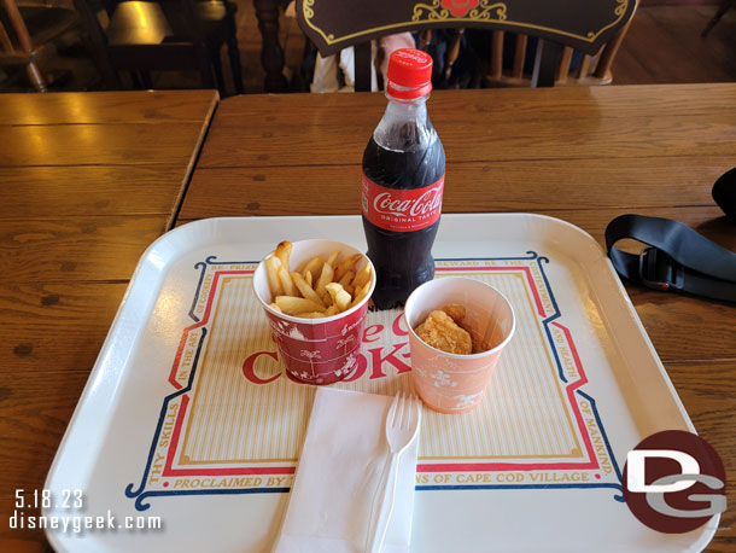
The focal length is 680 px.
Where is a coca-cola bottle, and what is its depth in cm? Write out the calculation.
Pixel: (403, 181)
Edge pixels: (396, 304), (408, 48)
Size in pixels = √((408 - 396)² + (304 - 48)²) = 256 px
Physical size ≈ 19.2 cm
Distance from the camera = focal length × physical size / size in pixels = 680 × 19.2 / 256 = 51.0 cm
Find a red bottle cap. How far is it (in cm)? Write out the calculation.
Pixel: (409, 74)
Edge pixels: (406, 99), (413, 48)
Size in pixels = √((413 - 406)² + (99 - 48)²) = 51 px
Physical size ≈ 3.4 cm
Distance from the camera = focal length × physical size / size in pixels = 680 × 3.4 / 51 = 45.3 cm
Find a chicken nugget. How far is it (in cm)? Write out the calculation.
Pixel: (444, 333)
Edge pixels: (422, 322), (472, 349)
Size in pixels = √((472 - 422)² + (349 - 322)²) = 57 px
Physical size ≈ 4.0 cm
Distance from the camera = focal length × physical size / size in pixels = 680 × 4.0 / 57 = 47.7 cm
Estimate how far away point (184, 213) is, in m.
0.658
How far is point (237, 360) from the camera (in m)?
0.535
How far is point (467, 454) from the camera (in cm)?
47.2
